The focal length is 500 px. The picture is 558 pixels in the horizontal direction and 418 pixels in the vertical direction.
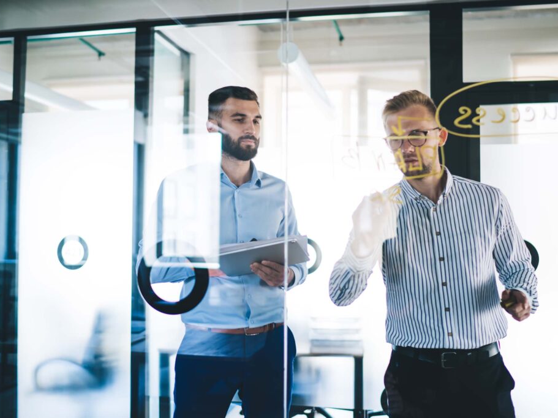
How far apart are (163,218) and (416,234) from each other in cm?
109

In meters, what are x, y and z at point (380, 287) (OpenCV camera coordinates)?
(0.40, 0.31, 1.98)

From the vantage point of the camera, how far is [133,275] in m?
2.27

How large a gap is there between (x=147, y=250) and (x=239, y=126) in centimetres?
69

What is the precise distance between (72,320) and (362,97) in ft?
5.46

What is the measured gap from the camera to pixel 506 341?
75.5 inches

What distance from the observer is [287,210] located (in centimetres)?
206

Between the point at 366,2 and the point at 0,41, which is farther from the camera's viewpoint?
the point at 0,41

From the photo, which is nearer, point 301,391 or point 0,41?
point 301,391

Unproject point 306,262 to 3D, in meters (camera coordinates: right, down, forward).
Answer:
(0.11, 0.22, 2.04)

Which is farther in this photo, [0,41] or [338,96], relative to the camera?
[0,41]

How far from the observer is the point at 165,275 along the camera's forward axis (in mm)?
2213

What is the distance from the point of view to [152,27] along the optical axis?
7.53ft

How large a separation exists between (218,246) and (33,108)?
118cm

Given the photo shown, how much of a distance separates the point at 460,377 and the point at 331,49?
4.58 ft

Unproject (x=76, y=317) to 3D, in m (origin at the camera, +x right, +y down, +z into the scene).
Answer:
(-0.95, 0.51, 2.35)

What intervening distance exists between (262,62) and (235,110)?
0.23 m

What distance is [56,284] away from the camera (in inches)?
93.1

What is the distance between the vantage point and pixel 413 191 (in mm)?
1970

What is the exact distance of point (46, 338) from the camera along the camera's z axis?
238cm

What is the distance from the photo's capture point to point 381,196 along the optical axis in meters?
1.99
